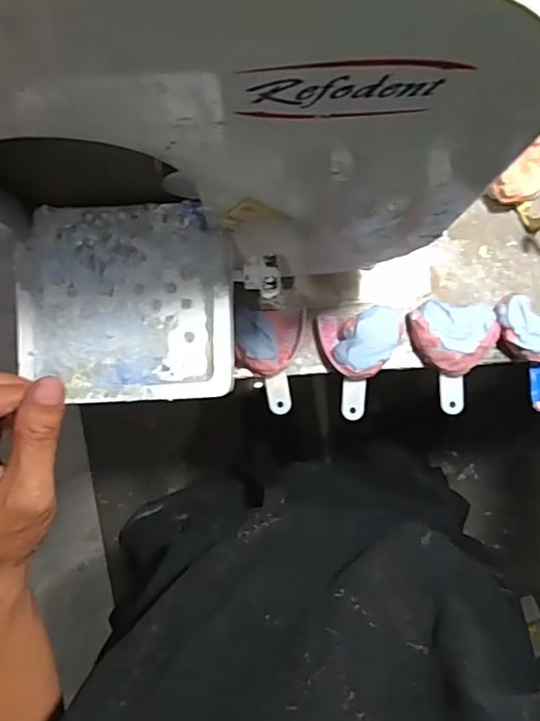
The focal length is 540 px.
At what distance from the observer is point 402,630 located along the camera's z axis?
1.067ft

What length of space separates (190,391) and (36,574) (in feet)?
4.248

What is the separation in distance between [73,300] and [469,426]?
1224 millimetres

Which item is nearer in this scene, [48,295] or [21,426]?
[21,426]

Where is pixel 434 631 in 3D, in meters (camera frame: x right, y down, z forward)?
(0.101, 0.166, 0.336)

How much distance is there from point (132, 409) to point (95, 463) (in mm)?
172

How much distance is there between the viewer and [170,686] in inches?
10.10

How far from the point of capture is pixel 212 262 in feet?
1.078

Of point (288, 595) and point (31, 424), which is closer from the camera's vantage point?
point (31, 424)

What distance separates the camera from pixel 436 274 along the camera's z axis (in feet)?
1.629

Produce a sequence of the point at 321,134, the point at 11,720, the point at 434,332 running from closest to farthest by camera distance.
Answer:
the point at 321,134 < the point at 11,720 < the point at 434,332

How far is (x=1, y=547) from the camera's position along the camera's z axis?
0.278m

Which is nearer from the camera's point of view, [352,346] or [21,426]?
[21,426]

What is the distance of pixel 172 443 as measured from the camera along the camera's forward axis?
4.429 ft

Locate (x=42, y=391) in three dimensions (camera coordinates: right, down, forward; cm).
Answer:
(-11.3, 1.5, 27.0)

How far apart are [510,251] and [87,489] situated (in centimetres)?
124.3

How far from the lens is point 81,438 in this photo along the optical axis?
4.595ft

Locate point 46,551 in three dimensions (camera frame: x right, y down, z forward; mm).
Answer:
(-571, 486, 1396)

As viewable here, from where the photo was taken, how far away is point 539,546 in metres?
1.362

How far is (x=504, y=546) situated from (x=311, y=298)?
3.778 ft

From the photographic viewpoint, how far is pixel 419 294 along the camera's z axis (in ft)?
1.652

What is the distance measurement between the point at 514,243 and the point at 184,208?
323 millimetres

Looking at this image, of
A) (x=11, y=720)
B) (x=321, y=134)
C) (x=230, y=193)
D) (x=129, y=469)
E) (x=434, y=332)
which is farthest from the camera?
(x=129, y=469)
